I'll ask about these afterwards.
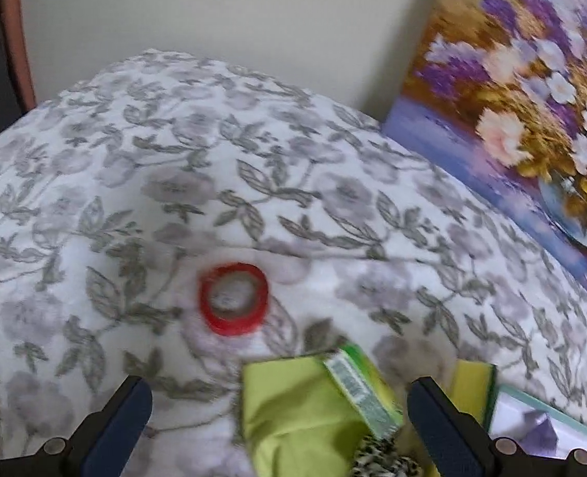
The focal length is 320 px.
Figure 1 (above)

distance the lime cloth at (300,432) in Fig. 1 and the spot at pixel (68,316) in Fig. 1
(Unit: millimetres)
203 mm.
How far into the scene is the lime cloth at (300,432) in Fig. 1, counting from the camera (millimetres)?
179 mm.
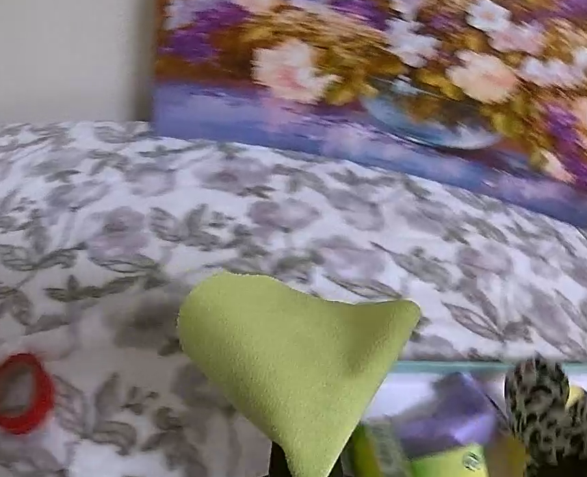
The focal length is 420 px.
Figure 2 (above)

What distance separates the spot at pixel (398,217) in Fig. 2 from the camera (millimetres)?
432 mm.
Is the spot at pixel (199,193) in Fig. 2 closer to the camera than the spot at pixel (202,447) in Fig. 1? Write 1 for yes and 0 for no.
0
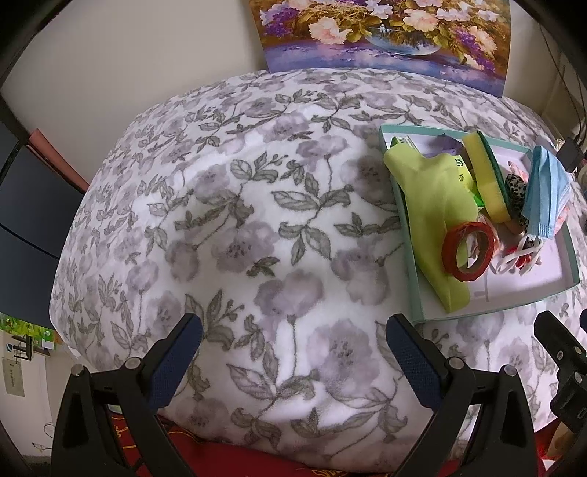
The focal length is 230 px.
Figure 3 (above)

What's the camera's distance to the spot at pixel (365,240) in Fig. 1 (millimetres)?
307 mm.
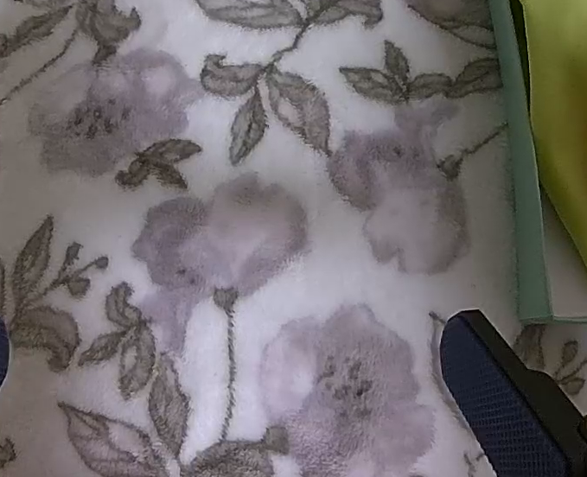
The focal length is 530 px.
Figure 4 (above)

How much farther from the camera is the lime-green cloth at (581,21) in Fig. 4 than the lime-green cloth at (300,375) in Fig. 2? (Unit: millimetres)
48 mm.
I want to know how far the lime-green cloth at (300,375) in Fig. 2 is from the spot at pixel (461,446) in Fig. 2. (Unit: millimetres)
197 mm.
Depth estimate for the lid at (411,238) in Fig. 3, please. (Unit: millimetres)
176 mm.
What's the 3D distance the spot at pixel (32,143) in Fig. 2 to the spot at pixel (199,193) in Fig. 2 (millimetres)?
255 mm.
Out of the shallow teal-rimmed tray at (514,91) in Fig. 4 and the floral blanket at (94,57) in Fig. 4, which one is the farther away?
The floral blanket.
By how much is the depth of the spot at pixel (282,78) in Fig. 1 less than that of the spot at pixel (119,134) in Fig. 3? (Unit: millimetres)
118 mm.
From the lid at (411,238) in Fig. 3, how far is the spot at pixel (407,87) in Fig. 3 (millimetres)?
360 mm.
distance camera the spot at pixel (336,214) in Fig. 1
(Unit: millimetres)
320 mm.
